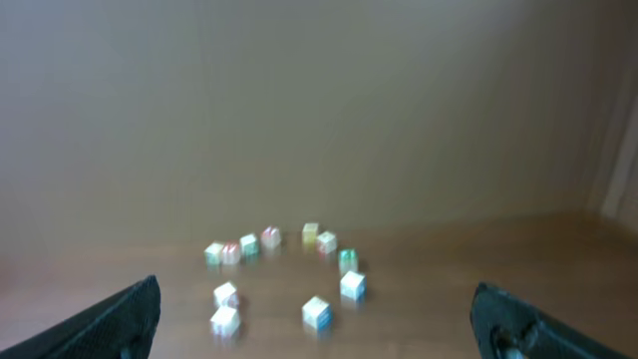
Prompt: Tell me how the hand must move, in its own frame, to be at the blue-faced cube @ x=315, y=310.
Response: Left 0.3 cm / down 30.3 cm / forward 28.0 cm.

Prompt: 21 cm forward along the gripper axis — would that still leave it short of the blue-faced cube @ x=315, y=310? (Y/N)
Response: Y.

